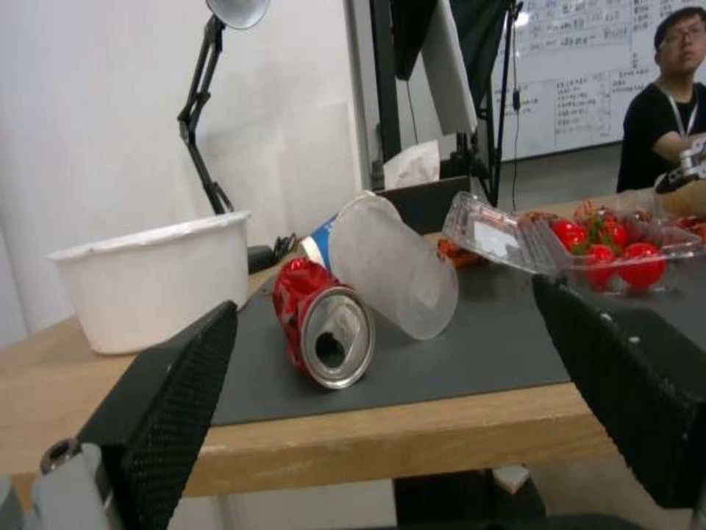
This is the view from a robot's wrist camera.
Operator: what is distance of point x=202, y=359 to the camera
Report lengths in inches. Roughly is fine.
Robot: 4in
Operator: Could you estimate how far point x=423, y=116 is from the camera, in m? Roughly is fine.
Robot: 2.52m
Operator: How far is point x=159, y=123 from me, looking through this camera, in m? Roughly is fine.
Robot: 0.84m
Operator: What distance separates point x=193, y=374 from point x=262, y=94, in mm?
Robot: 803mm
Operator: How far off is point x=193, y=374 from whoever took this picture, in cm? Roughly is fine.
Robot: 10cm
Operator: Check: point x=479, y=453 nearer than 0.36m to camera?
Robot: yes
